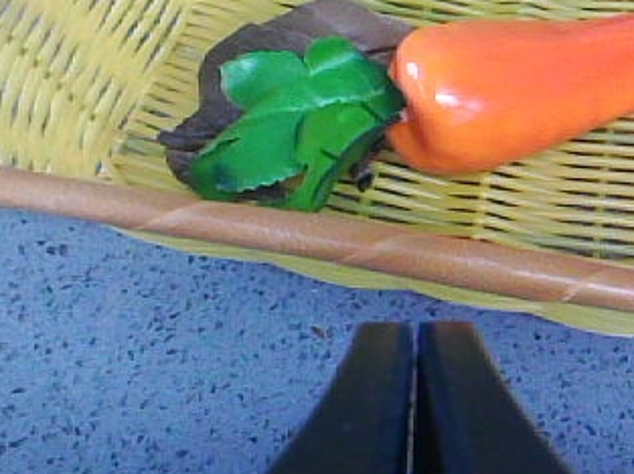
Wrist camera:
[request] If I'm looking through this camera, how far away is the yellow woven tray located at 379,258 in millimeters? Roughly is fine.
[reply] 206 mm
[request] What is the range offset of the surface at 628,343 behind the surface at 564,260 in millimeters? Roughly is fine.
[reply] 69 mm
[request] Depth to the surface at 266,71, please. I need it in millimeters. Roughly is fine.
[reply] 271 mm
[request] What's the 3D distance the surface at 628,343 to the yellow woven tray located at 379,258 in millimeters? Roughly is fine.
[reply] 100 mm
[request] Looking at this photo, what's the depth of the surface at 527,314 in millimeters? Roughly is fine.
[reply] 278 mm
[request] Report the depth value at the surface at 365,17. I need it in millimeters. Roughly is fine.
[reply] 302 mm
